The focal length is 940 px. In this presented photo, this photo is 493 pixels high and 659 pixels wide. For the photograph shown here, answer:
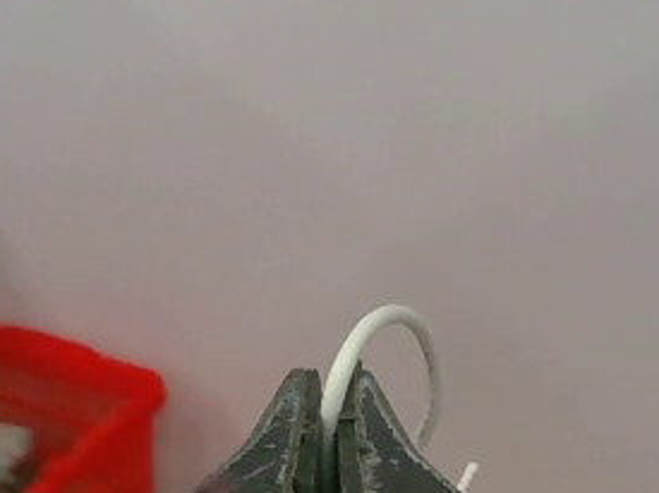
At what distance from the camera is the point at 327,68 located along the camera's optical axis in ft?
2.41

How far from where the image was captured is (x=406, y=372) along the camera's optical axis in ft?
2.70

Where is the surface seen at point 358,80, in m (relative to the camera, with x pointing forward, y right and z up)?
(0.730, 0.023, 0.129)

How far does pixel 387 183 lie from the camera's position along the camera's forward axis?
0.76 m

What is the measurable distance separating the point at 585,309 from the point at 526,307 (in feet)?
0.16

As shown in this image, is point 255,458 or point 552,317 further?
point 552,317

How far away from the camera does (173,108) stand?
0.80m

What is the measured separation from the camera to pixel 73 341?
0.96m

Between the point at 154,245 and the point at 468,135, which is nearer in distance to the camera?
the point at 468,135

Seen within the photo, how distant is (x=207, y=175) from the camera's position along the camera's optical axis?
0.82 meters

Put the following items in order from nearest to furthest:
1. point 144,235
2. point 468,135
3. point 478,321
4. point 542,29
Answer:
point 542,29 → point 468,135 → point 478,321 → point 144,235

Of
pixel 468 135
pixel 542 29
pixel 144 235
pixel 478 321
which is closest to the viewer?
pixel 542 29

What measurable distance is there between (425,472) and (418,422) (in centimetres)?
76.0

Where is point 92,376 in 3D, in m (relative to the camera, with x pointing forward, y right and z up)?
(0.906, -0.227, -0.126)

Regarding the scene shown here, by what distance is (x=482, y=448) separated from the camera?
2.720 ft

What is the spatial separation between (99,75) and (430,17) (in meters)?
0.30

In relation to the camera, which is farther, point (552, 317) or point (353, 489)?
point (552, 317)

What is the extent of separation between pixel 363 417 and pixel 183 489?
91.5 cm

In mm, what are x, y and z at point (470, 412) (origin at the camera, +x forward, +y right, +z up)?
(818, 124, -146)

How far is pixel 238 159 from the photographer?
0.80 metres

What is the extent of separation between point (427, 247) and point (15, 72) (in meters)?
0.40

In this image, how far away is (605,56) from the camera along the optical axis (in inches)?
25.81

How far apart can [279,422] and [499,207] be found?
632mm
